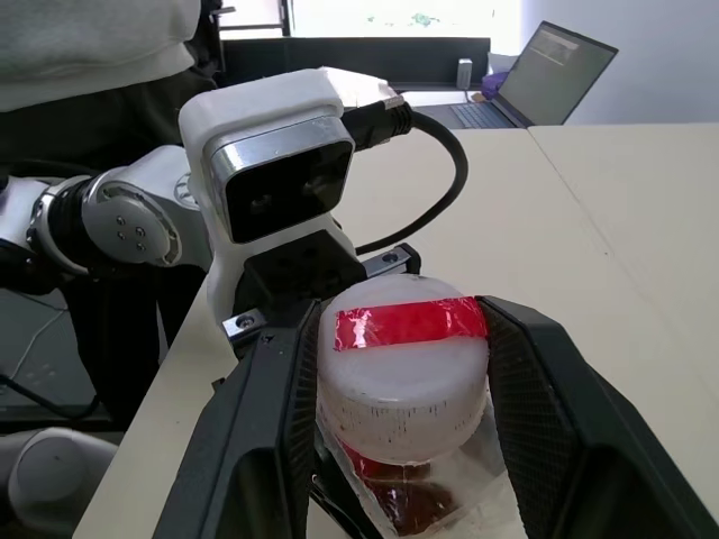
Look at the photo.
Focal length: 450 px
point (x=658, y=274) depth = 15.8 inches.
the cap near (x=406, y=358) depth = 3.5 inches.
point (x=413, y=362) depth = 3.5 inches.
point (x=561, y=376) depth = 2.6 inches.
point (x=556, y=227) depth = 18.4 inches.
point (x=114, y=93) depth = 19.1 inches.
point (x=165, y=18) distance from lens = 17.2 inches.
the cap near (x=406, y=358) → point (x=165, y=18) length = 19.0 inches.
